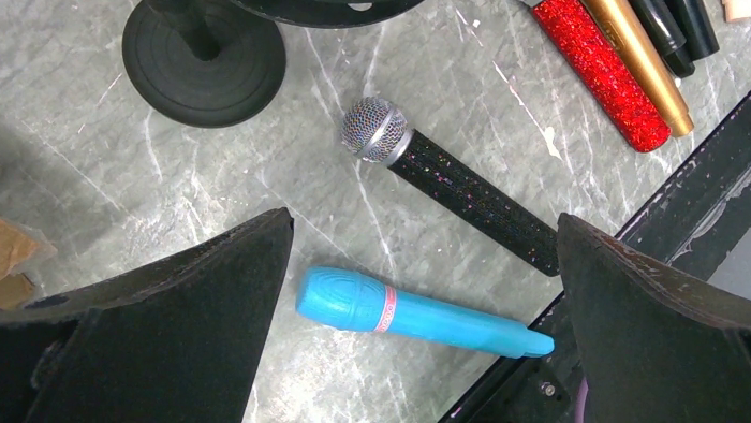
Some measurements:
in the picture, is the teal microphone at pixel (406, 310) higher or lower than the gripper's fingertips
lower

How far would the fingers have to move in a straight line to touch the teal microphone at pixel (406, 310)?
23.6 cm

